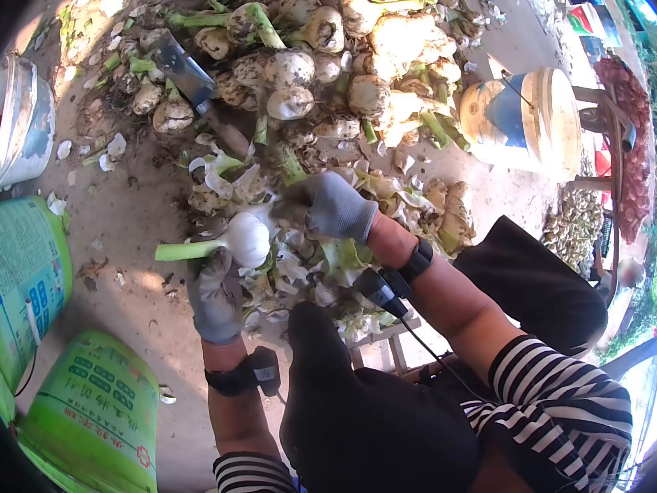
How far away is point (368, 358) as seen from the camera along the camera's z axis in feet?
2.046

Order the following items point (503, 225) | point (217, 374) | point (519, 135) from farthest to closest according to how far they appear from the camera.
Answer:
1. point (503, 225)
2. point (519, 135)
3. point (217, 374)

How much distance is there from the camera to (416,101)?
13.15 inches

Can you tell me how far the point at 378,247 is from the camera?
0.924 feet

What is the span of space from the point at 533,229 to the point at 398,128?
85.3cm

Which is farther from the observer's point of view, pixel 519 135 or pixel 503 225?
pixel 503 225

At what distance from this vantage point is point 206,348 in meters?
0.269

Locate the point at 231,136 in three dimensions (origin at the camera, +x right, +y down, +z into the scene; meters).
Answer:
(-0.149, -0.164, 0.334)

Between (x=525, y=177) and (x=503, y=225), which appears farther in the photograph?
(x=525, y=177)

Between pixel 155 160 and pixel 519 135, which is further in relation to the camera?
pixel 519 135

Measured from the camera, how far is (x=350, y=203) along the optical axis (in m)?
0.272

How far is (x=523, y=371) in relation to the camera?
16.1 cm

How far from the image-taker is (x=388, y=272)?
286 mm

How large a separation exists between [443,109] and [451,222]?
0.258m

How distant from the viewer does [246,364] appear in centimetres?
27.6

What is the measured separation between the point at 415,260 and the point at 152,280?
17.51 inches

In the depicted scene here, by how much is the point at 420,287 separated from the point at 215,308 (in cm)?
23.5

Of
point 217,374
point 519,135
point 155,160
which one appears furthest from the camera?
point 519,135

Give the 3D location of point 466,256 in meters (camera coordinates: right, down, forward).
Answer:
(0.288, 0.022, 0.471)

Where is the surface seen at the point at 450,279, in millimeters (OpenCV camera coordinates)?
(143, 40, 271)

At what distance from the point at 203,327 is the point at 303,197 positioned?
0.192 meters

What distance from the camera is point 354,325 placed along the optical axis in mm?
519

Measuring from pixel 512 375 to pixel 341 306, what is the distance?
13.74 inches
